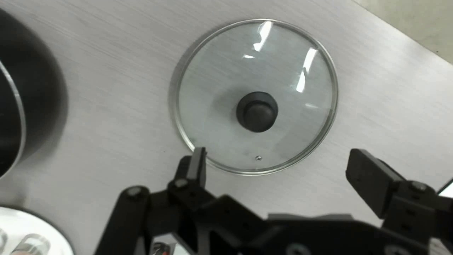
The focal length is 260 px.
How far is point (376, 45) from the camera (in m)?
0.368
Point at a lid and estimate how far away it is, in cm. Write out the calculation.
Location: (257, 96)
Opposite edges: (180, 77), (334, 116)
Apparent size = sqrt((334 - 180)^2 + (116 - 77)^2) = 159 px
True size ≈ 24.6 cm
Depth = focal length * true size / apparent size = 260 * 24.6 / 159 = 40.2 cm
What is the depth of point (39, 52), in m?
0.355
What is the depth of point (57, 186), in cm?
47.2
